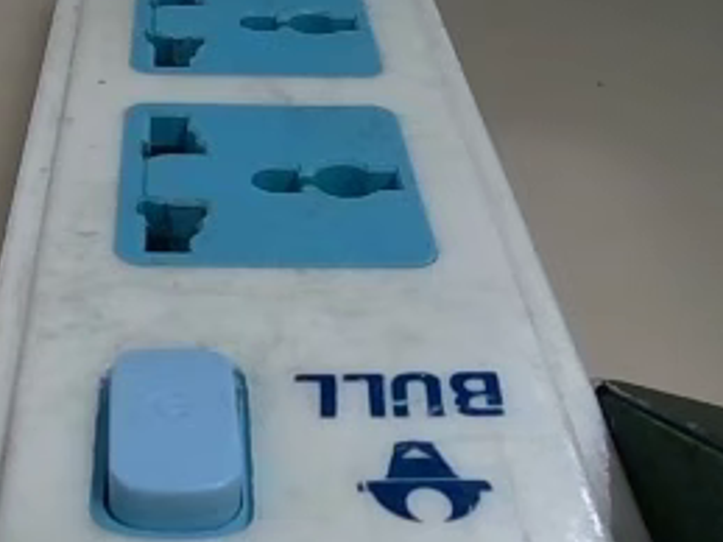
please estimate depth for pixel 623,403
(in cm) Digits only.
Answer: 9.7
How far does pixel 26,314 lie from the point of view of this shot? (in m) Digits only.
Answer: 0.100
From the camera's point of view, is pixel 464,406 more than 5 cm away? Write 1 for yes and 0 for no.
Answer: 1
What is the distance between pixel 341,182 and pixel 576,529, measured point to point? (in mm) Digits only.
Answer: 52
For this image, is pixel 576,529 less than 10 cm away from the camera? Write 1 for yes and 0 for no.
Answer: 1
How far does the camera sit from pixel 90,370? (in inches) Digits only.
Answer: 3.7
